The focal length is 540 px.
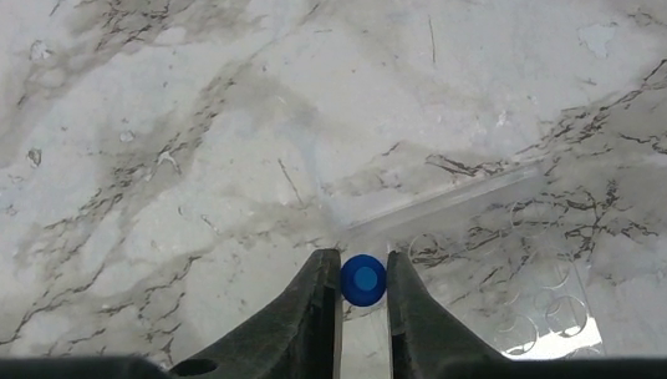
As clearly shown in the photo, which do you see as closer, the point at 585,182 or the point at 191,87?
the point at 585,182

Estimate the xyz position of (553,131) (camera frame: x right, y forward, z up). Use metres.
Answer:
(0.091, 0.215, 0.024)

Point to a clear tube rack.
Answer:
(524, 267)

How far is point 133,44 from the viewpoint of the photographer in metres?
0.238

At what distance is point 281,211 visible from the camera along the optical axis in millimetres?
229

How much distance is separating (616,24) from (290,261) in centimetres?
16.7

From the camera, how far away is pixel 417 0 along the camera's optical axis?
0.733ft

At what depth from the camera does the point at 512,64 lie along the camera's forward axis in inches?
8.58

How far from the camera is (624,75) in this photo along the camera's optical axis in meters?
0.212

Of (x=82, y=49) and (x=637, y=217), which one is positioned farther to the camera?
(x=82, y=49)

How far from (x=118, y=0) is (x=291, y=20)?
75mm

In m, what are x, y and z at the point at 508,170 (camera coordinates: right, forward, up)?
(0.072, 0.217, 0.008)

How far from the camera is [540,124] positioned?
0.216 meters

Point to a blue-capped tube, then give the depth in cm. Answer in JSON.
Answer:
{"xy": [362, 278], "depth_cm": 14.2}

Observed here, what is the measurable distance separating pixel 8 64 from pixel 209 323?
141 millimetres

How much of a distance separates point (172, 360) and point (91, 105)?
0.114 m

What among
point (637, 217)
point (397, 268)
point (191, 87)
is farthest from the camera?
point (191, 87)

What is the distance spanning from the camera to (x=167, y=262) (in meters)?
0.235

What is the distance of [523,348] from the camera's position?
0.214 metres
